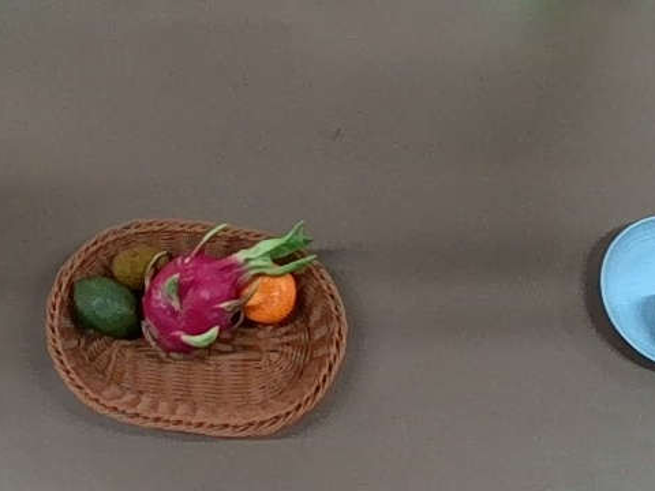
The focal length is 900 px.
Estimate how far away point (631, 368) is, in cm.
108.0
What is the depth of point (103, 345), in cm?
108.4
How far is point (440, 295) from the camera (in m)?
1.115
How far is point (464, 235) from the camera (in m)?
1.141
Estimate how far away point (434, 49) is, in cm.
124.2
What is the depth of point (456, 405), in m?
1.067
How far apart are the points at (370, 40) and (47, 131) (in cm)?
46.2
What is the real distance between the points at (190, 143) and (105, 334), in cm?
29.7
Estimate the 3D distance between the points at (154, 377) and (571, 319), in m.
0.512
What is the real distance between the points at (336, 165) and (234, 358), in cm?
29.4
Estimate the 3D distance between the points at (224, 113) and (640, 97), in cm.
56.1
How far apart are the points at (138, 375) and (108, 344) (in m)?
0.053
